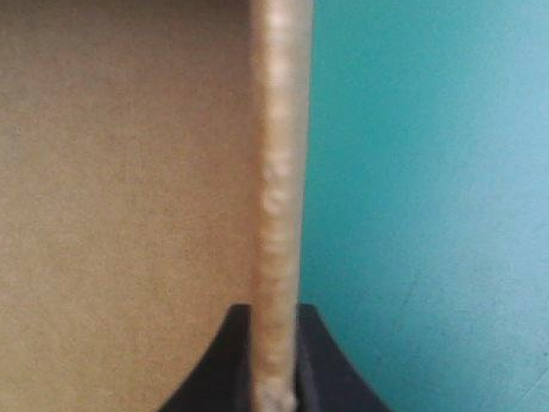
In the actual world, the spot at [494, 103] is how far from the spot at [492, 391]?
18.4 cm.
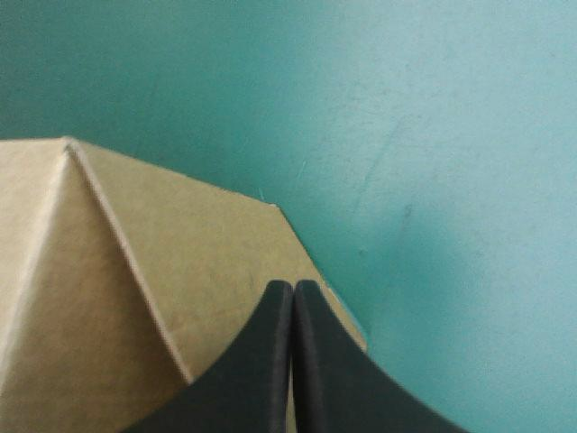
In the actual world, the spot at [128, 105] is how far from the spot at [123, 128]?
1.7 cm.
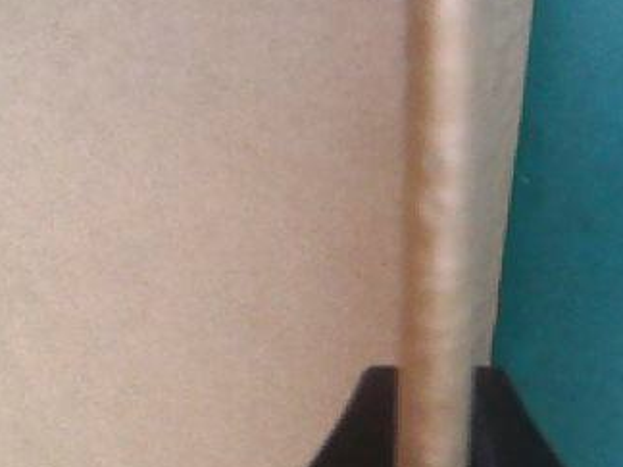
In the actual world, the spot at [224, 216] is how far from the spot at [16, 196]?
4.4 cm.
